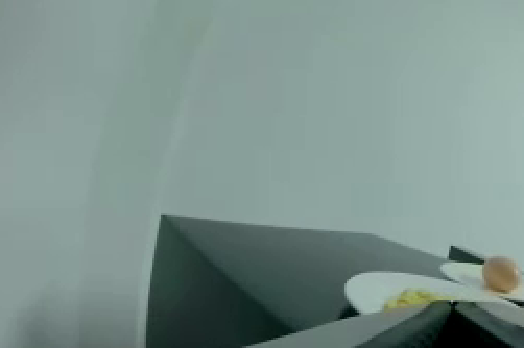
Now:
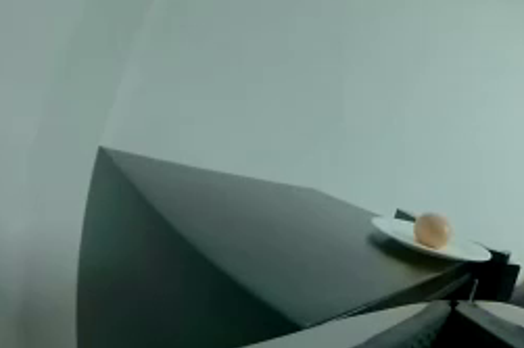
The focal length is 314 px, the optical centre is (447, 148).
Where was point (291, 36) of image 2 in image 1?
[330, 81]
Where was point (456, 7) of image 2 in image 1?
[485, 36]
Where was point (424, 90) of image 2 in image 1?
[463, 122]
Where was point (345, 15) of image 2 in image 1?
[380, 56]
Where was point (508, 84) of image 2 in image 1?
out of view
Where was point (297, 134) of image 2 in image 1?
[343, 176]
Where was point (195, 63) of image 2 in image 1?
[239, 115]
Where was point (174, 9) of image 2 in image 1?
[214, 64]
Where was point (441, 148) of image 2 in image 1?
[484, 178]
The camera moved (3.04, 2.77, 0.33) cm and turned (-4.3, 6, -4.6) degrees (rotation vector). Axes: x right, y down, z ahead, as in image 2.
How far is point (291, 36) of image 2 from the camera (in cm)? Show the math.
Same point in image 1: (330, 81)
Lens distortion: too large to triangulate
Depth by eye ~ 73.6 cm
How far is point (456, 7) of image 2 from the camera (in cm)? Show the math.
Same point in image 1: (485, 36)
Lens distortion: too large to triangulate
Depth by eye ~ 109.9 cm
